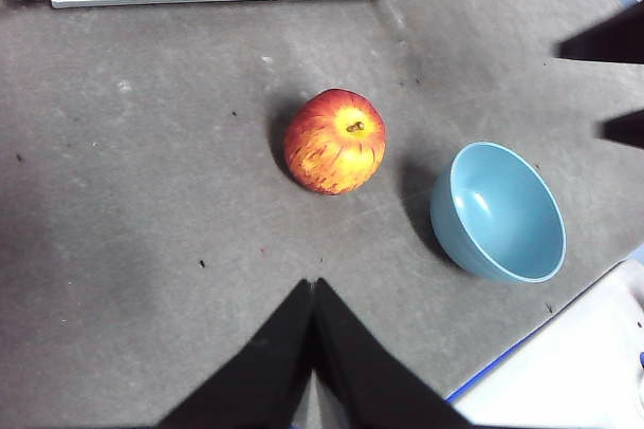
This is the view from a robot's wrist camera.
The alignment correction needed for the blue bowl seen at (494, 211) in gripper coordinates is 16.5 centimetres to the right and 11.5 centimetres down.
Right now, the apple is 21.6 centimetres from the gripper tips.
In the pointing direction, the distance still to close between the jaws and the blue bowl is 29.9 centimetres.
